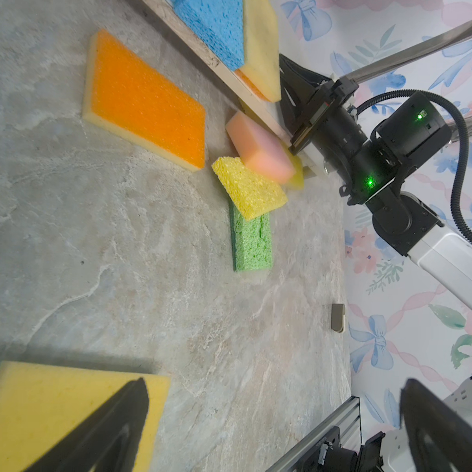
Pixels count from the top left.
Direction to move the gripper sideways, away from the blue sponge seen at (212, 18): right.
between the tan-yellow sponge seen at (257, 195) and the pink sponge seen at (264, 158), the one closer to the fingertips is the tan-yellow sponge.
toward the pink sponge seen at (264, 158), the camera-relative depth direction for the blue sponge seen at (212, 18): farther
